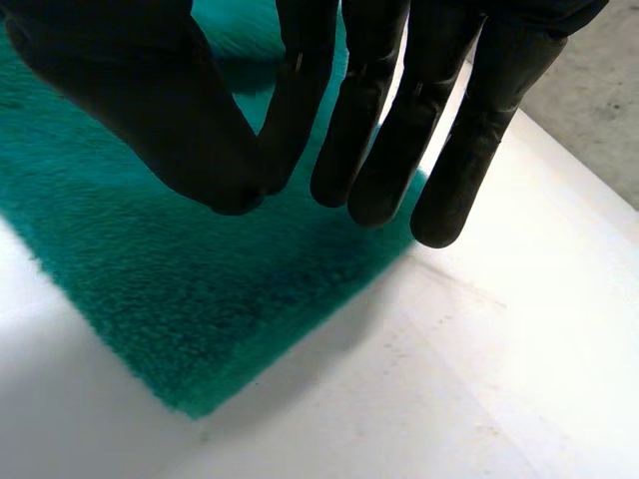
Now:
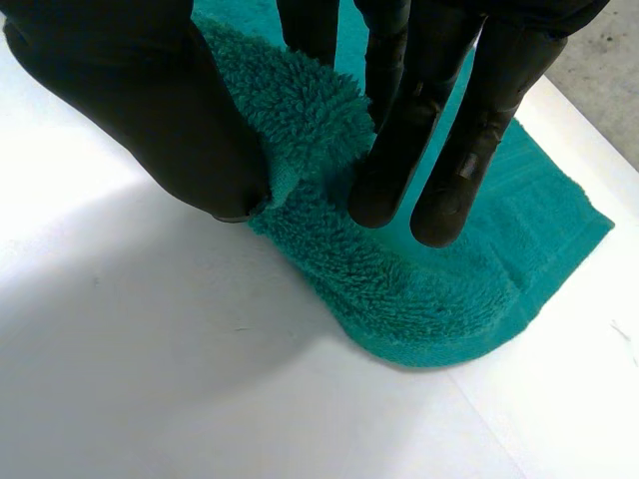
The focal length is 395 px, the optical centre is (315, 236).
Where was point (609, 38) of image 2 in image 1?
[616, 106]
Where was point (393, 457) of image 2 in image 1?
out of view
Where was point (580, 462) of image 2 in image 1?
out of view
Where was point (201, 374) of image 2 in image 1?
out of view
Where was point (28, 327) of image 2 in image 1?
out of view
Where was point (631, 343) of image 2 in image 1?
out of view
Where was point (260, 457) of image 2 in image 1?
out of view
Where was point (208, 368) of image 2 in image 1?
out of view
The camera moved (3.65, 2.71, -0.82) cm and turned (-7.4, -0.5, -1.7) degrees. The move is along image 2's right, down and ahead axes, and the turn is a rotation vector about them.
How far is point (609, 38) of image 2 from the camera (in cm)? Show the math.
In image 1: (616, 106)
Lens distortion: small
Corrected for the turn = (616, 106) rotated by (7.4, 0.5, 1.7) degrees = (642, 55)
Parallax in x = 642 − 609 = 33 px
Pixels from centre = 642 − 315 = 327 px
Depth = (focal length × move right − pixels from centre × move ahead) ÷ parallax = (395 × 3.65 − 327 × (-0.82)) ÷ 33 = (1441.75 − (-268.14)) ÷ 33 = 1709.89 ÷ 33 = 51.8 cm
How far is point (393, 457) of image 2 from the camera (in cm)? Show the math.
In image 1: out of view, so can't triangulate
Depth by eye ≈ 13.7 cm
